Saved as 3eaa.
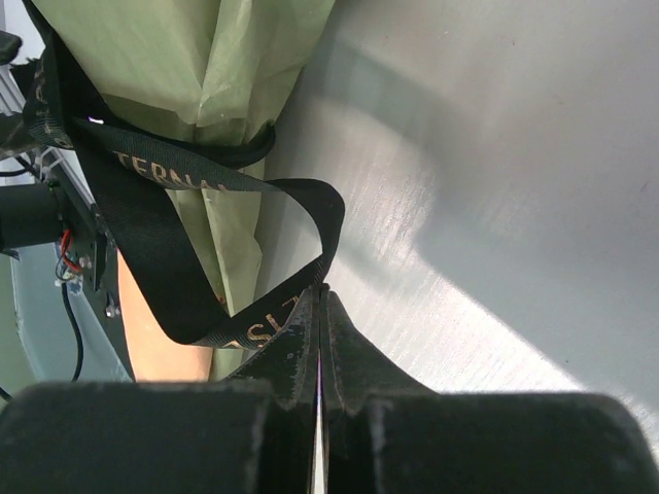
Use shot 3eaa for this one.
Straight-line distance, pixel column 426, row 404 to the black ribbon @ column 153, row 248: 0.15 m.
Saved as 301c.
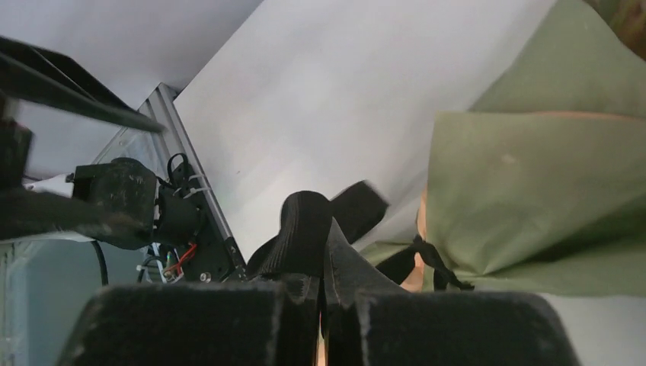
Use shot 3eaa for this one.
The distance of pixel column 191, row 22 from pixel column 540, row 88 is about 0.10 m.
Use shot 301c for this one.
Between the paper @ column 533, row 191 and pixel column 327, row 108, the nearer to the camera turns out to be the paper @ column 533, row 191.
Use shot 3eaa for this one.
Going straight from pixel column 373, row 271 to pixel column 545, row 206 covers 0.07 m.
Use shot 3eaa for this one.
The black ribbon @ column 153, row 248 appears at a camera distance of 0.17 m.
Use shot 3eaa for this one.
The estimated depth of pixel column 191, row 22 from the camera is 0.13 m.
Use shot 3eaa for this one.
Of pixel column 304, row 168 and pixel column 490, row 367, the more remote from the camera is pixel column 304, row 168.
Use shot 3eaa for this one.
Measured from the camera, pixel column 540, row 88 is 0.13 m away.
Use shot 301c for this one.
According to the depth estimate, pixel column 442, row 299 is 0.03 m from the camera.
